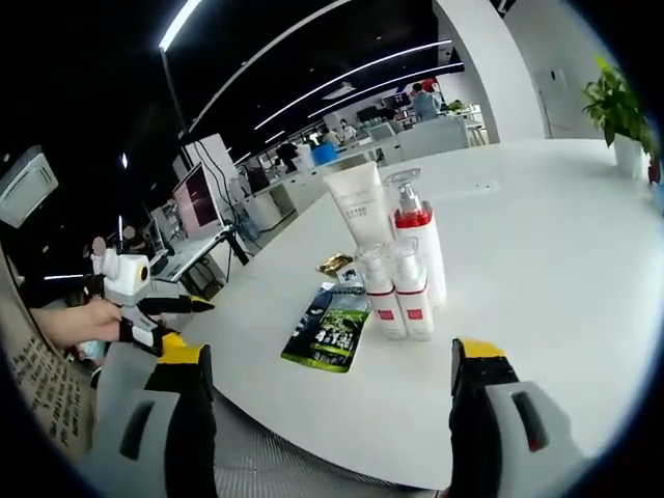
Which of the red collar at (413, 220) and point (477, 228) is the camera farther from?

point (477, 228)

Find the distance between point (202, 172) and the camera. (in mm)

583 millimetres

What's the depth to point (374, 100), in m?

4.370 metres

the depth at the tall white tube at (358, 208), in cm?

22.4 centimetres

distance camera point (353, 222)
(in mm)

234 millimetres

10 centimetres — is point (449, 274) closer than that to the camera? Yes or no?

no

